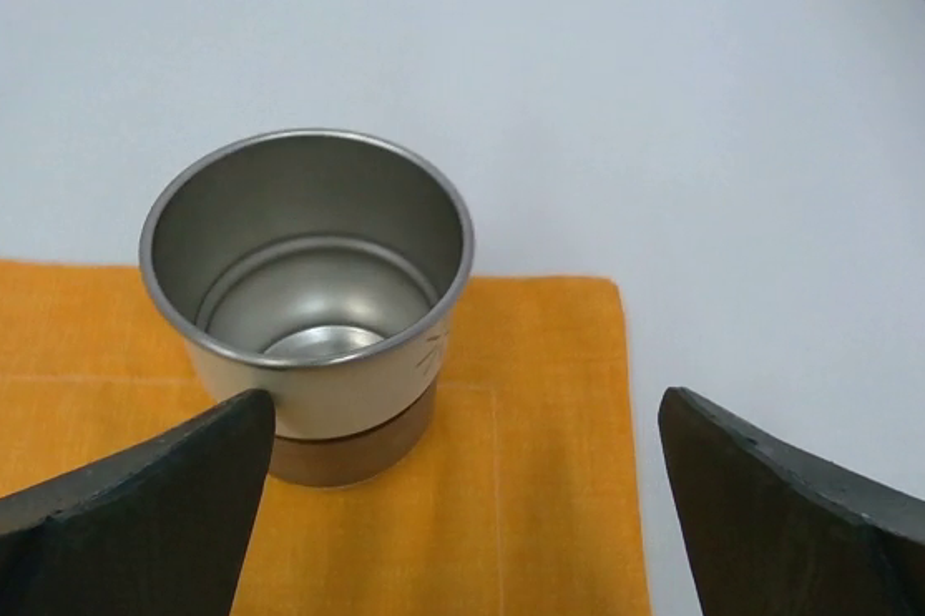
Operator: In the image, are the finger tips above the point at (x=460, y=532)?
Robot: yes
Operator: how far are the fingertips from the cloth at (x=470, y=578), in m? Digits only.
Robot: 0.075
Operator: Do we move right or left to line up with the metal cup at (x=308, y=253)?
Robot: left
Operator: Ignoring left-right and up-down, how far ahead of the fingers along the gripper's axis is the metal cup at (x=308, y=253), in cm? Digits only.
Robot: 6.2
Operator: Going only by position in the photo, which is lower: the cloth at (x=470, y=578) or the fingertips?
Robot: the cloth at (x=470, y=578)
